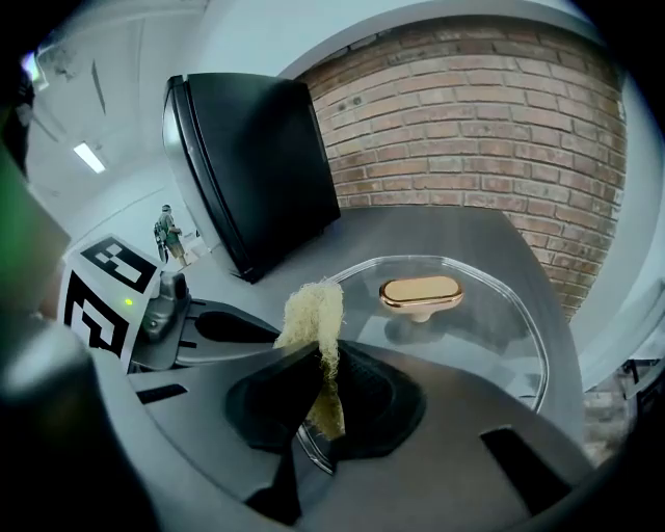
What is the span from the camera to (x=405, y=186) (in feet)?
1.764

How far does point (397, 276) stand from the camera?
24.5cm

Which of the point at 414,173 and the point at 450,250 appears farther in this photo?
the point at 414,173

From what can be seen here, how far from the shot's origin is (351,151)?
576 mm

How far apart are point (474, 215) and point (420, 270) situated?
1.152ft

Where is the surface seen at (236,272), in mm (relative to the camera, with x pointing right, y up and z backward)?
(-221, -25, -337)

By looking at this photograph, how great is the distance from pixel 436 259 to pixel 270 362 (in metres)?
0.285

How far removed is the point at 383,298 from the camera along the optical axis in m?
0.129

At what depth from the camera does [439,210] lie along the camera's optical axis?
0.459 meters

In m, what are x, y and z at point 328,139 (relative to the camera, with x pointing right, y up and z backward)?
(-0.007, 0.549, -0.598)

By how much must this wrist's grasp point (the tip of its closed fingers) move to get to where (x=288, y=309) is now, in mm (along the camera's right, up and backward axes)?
(-28, 14, -19)

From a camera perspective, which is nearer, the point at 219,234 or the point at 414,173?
the point at 219,234

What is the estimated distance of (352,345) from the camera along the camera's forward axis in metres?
0.094

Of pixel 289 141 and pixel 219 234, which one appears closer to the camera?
pixel 219 234

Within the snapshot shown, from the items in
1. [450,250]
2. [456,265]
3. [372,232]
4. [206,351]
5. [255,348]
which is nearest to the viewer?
[206,351]

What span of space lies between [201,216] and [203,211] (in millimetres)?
42

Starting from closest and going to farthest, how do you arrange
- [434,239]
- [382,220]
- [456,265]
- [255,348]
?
1. [255,348]
2. [456,265]
3. [434,239]
4. [382,220]

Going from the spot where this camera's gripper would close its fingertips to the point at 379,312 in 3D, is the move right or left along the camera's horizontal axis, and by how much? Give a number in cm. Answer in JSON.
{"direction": "right", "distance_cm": 7.2}

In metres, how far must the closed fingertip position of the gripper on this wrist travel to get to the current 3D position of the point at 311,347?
0.014

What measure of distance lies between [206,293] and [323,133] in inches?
30.34

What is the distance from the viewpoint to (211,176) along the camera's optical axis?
0.231 m

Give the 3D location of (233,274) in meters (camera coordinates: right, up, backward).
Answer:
(-0.271, -0.035, -0.396)

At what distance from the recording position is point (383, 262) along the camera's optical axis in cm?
28.3

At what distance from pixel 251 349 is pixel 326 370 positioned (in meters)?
0.065

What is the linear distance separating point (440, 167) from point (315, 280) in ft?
1.836

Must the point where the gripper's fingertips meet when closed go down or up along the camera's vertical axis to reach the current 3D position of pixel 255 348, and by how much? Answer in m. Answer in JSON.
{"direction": "down", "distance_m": 0.021}

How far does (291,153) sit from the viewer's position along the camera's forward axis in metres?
0.349
